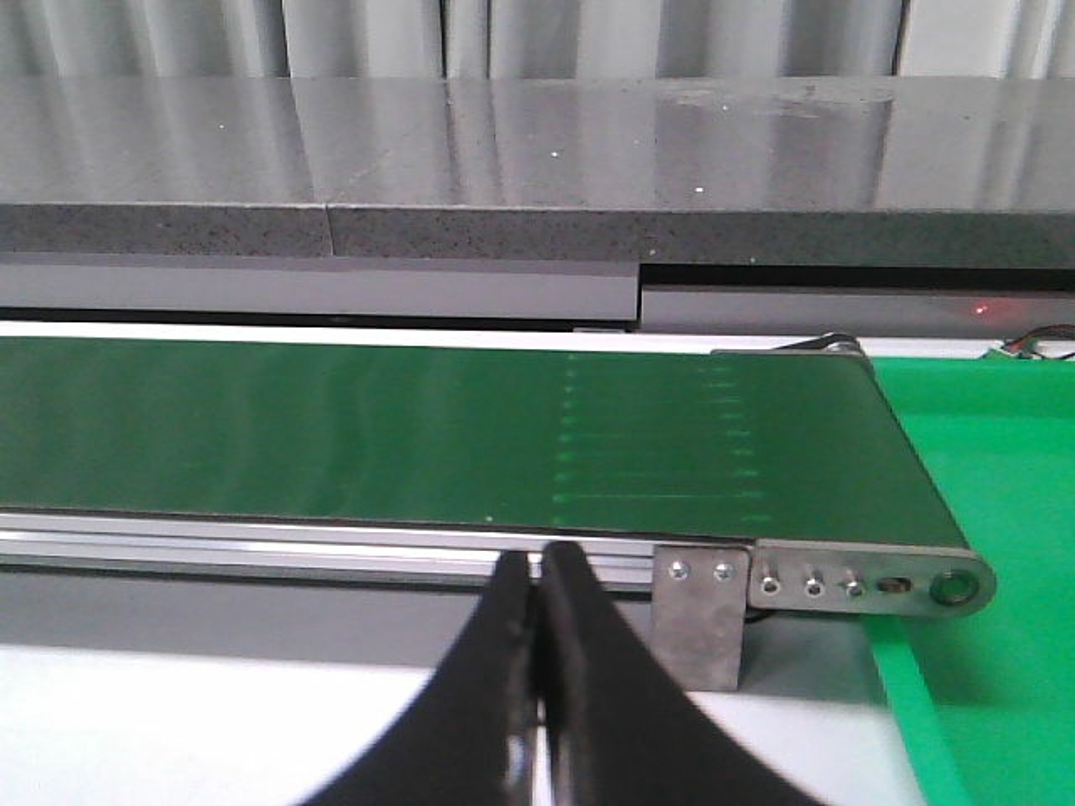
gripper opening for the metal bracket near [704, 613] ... 3 cm.
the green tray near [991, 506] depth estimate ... 41 cm.
